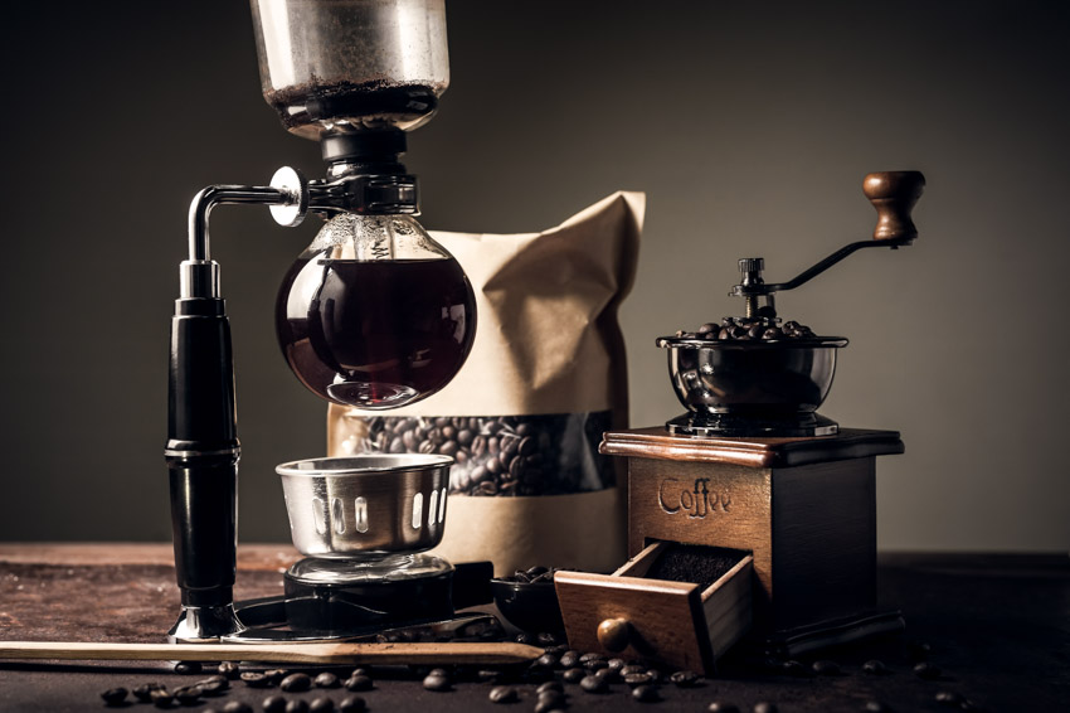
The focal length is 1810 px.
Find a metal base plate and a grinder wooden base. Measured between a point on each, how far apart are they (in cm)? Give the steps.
Metal base plate: pixel (280, 627), depth ≈ 88.1 cm
Grinder wooden base: pixel (769, 520), depth ≈ 82.5 cm
Offset across the image ≈ 23.8 cm
Depth offset = 88.1 − 82.5 = 5.6 cm
Straight-line distance = √(offset across the image² + depth offset²) = √(23.8² + 5.6²) = 24.4 cm
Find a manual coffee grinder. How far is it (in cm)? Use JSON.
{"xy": [748, 489], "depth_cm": 83.4}
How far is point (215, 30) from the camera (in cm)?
125.7
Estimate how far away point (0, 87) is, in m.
1.26
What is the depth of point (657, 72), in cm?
123.9
